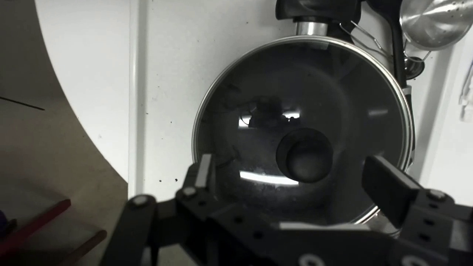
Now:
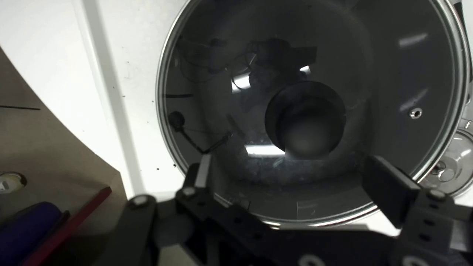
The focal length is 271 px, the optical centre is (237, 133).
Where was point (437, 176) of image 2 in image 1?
hidden
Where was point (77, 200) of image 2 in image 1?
[29, 209]
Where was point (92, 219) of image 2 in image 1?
[41, 232]
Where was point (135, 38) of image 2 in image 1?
[170, 70]
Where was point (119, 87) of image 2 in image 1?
[145, 106]
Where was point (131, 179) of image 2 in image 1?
[136, 186]
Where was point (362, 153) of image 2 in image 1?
[334, 191]
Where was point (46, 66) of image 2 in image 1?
[84, 77]
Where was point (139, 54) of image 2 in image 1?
[170, 83]
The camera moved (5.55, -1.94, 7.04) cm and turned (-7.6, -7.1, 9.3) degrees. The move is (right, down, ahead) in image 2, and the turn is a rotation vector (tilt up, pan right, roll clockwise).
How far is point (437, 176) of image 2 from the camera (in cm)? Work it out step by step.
Same point in image 1: hidden, so can't triangulate
Estimated depth ≈ 31.2 cm
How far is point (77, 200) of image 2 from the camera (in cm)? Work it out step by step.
Same point in image 1: (29, 209)
Lens distortion: small
Without the rotation = (29, 209) rotated by (7.6, 7.1, -9.3) degrees = (94, 194)
Disparity in x = 94 - 77 = 17 px
Pixels from centre = 94 - 237 = -143 px
Depth = (focal length × move right - pixels from centre × move ahead) / disparity = (271 × 5.55 - (-143) × 7.04) / 17 = (1504.05 - (-1006.72)) / 17 = 2510.77 / 17 = 147.7 cm
